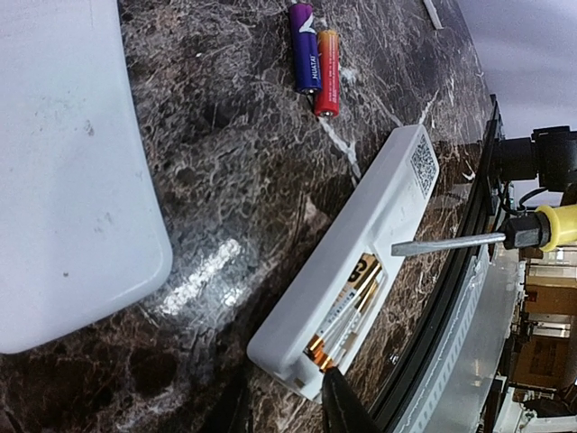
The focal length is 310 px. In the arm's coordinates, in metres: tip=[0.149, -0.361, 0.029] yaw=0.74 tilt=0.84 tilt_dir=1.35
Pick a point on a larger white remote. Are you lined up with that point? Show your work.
Larger white remote: pixel (64, 161)
Going straight down, the gripper lands at: (286, 380)
Offset right in the image: about -0.062 m
Offset up in the image: about 0.065 m
Image right, in the arm's axes = (cos(yaw), sin(yaw)) = (cos(0.74), sin(0.74)) = (0.738, 0.674)
Image up, in the arm's axes = (-sin(yaw), cos(yaw)) = (-0.674, 0.738)
Move = offset right * image right + offset up * image up = -0.062 * (0.738, 0.674) + 0.065 * (-0.674, 0.738) = (-0.090, 0.006) m
Target = tip + move = (0.149, -0.361) + (-0.090, 0.006) = (0.059, -0.355) m
Distance to move = sqrt((-0.090)^2 + 0.006^2) = 0.090 m
Lined up (within 0.02 m)? 0.090 >= 0.02, so no
